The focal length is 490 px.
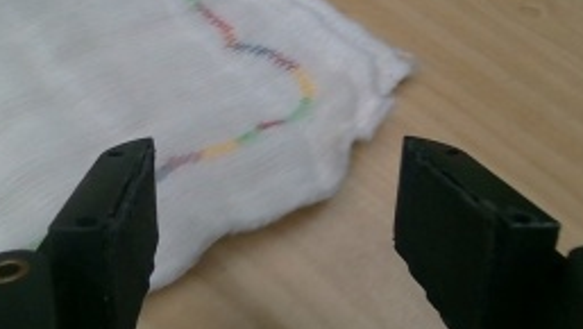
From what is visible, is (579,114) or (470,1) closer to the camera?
(579,114)

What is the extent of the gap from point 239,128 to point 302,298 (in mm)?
61

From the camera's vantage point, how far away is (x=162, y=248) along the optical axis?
0.147m

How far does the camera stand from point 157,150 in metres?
0.161

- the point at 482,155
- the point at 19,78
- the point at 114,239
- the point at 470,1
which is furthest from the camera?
the point at 470,1

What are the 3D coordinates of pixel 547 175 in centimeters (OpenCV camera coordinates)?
(9.0, 0.4, 18.7)

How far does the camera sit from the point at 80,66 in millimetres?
171

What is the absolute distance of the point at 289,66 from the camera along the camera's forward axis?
189 mm

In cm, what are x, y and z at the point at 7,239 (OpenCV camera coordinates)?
(-8.4, 2.2, 13.9)

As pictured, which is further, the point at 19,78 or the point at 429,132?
the point at 429,132

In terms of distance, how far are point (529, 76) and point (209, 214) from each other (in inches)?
5.61

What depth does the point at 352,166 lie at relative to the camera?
0.569ft

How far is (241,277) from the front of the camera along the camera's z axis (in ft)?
0.487

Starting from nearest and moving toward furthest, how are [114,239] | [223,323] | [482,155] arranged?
[114,239] → [223,323] → [482,155]

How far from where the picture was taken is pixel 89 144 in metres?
0.158

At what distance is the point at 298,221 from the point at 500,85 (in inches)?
4.07

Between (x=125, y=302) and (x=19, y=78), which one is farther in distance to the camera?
(x=19, y=78)

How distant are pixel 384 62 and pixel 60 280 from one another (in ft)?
0.517

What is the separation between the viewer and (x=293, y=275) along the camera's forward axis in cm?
15.2

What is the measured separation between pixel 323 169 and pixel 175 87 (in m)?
0.060

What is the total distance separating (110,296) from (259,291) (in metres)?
0.084

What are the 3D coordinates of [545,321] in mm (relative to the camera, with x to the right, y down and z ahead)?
(35, 22, 75)

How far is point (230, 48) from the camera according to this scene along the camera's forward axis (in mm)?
187
